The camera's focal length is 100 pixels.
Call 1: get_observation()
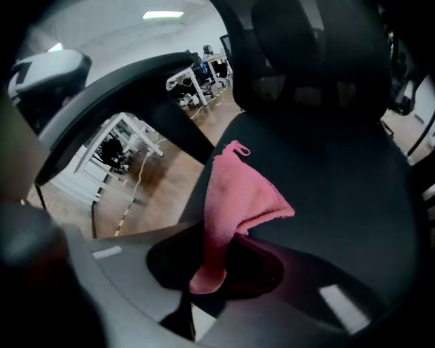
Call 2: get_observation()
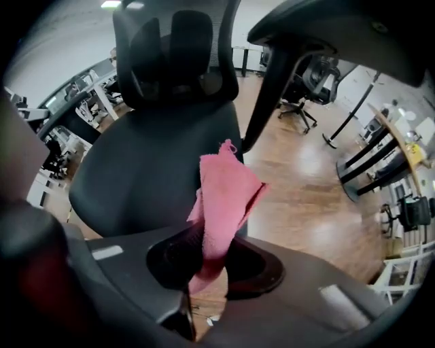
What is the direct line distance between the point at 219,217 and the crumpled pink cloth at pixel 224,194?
Somewhere around 0.8 inches.

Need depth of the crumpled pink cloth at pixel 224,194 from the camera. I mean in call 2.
3.3 inches.

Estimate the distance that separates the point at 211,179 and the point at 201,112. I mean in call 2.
They're about 8.6 inches apart.

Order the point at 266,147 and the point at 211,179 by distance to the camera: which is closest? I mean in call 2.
The point at 211,179 is nearer.

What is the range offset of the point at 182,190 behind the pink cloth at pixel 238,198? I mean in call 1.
It's 30.2 inches deeper.

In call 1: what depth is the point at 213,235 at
It's 3.0 inches away.

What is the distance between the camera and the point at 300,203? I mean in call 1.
4.3 inches from the camera.

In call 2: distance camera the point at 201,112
It's 9.4 inches away.

